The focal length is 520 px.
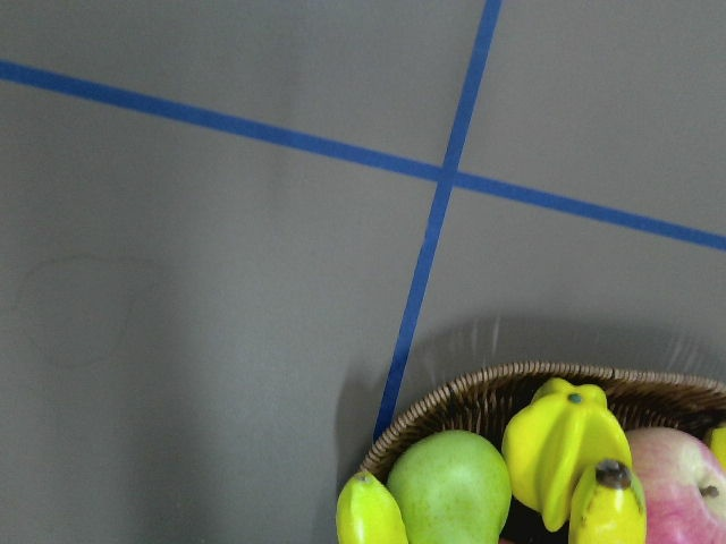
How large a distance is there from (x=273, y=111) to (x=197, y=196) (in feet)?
0.215

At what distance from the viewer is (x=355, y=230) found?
0.320m

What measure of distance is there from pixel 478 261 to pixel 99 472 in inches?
10.64

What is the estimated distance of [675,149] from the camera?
1.128ft

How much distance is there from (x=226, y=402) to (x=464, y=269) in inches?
6.77

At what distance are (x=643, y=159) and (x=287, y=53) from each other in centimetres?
23.6

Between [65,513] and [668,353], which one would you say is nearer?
[65,513]

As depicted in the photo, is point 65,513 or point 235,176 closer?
point 235,176

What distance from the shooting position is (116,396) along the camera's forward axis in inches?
12.39

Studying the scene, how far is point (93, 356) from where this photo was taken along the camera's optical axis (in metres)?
0.309

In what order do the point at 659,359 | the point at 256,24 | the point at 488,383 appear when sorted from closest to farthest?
the point at 256,24, the point at 488,383, the point at 659,359

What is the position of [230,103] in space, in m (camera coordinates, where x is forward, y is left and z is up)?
(0.296, 0.075, 0.094)

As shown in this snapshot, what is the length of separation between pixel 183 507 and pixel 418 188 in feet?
0.822

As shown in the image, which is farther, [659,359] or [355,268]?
[659,359]

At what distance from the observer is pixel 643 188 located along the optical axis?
34.5 centimetres

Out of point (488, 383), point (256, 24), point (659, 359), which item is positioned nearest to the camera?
point (256, 24)

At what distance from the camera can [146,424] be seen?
1.051 feet

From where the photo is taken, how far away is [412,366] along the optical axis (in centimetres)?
34.1

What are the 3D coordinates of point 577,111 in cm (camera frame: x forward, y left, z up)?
(32.9, -13.5, 10.0)

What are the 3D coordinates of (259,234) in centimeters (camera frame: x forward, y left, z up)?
(31.1, 6.2, 2.1)

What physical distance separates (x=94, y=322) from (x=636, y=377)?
325 millimetres

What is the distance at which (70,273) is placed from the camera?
29.8 centimetres

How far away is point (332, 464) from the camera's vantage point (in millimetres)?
344
